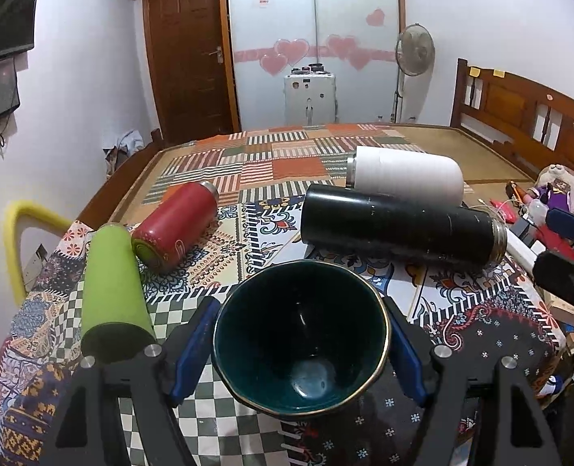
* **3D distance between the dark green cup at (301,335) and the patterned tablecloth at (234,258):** 0.15 m.
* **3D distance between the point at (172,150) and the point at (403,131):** 1.27 m.
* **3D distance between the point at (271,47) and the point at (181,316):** 2.12 m.
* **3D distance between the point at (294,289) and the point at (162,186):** 0.91 m.
